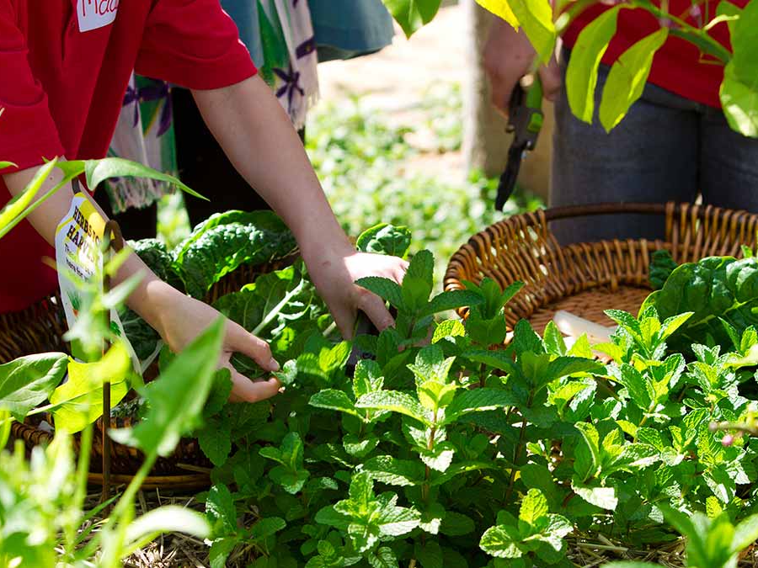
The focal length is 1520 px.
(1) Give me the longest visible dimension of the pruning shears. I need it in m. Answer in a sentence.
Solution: Measured along its longest side, the pruning shears is about 0.21 metres.
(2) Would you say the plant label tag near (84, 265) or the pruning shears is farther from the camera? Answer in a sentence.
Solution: Out of the plant label tag near (84, 265) and the pruning shears, the one further from the camera is the pruning shears.
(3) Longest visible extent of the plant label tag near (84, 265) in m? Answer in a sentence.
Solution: Measured along its longest side, the plant label tag near (84, 265) is about 0.18 metres.
